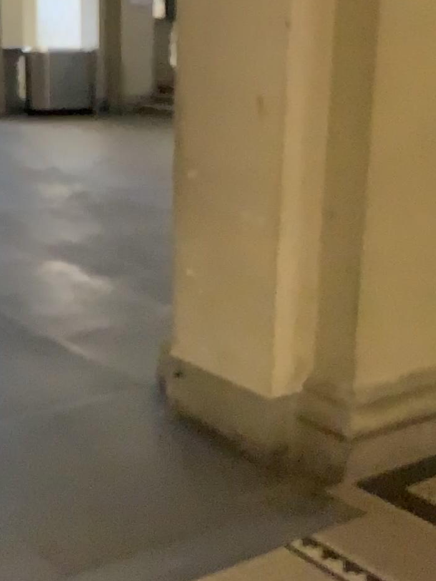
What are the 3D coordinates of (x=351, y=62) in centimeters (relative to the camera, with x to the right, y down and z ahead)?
(40, -69, 309)

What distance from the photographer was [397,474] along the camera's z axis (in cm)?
323

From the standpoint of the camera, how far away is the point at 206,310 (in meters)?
3.51

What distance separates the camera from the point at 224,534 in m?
2.83

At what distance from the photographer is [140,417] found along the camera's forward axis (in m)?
3.69

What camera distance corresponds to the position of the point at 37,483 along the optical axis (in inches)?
123

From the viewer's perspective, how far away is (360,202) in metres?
3.18

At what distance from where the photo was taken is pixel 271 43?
3.05m

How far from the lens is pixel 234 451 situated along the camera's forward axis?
11.2ft

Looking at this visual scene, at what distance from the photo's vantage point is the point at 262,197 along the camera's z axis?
3184 millimetres
